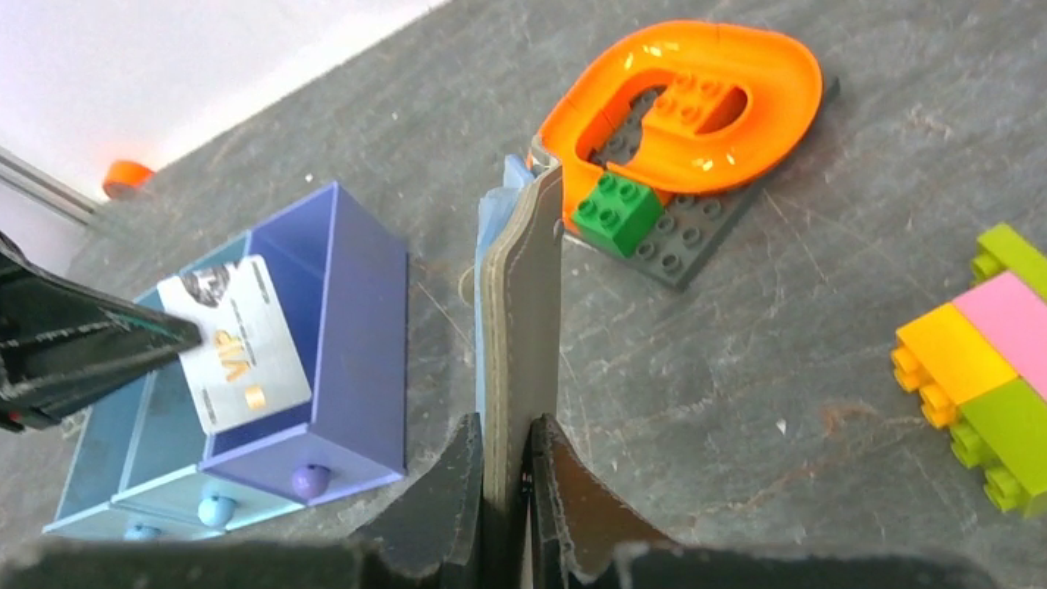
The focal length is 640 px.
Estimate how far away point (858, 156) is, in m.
0.284
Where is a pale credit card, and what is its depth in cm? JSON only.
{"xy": [243, 367], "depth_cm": 31.8}
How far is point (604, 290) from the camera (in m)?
0.328
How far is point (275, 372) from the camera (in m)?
0.318
